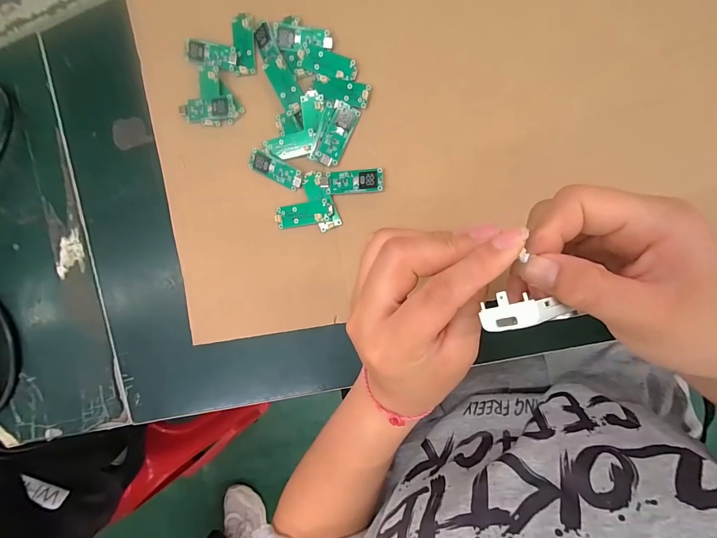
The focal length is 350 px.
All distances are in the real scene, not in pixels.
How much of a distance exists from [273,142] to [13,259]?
307 mm

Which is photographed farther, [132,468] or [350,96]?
[132,468]

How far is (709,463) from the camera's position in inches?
7.51

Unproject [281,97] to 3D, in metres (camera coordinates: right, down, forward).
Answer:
(-0.063, -0.144, 0.295)

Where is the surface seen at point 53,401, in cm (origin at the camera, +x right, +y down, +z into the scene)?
(-31.2, 13.5, 36.8)

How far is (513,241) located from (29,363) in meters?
0.479

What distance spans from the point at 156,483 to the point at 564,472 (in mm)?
900

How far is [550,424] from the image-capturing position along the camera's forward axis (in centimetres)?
24.1

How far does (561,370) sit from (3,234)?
57.7cm

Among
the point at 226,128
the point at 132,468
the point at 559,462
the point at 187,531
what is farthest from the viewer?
the point at 187,531

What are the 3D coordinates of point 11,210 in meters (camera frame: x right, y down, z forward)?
(-0.357, -0.061, 0.371)

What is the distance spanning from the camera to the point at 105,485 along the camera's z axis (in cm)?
63.0

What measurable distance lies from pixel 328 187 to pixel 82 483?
67.1cm

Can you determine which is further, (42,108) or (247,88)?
(42,108)

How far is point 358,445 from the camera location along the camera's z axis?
9.51 inches

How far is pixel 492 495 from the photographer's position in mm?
203

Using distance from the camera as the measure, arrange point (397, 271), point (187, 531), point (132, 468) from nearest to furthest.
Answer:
point (397, 271)
point (132, 468)
point (187, 531)

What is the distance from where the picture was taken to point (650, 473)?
7.46 inches

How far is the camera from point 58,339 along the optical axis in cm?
35.9

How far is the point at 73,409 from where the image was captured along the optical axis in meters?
0.363

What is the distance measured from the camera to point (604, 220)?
0.143 m

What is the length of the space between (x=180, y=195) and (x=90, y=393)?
0.219m

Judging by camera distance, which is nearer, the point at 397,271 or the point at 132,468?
the point at 397,271
